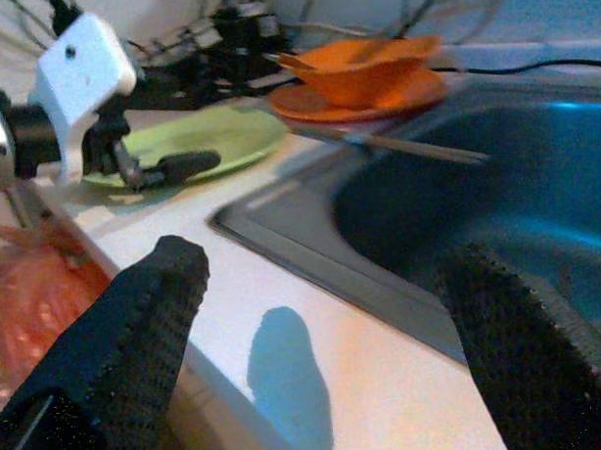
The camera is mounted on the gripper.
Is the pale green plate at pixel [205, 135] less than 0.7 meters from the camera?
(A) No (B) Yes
B
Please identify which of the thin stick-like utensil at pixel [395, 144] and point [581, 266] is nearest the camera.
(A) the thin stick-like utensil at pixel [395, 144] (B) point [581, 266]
A
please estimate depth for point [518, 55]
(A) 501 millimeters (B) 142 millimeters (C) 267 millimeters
A
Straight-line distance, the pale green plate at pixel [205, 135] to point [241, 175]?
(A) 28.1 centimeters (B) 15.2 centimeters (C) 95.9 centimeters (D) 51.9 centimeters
B
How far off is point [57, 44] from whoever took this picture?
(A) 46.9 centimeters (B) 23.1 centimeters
B
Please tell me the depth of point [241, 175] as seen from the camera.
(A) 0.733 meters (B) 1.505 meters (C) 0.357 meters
C
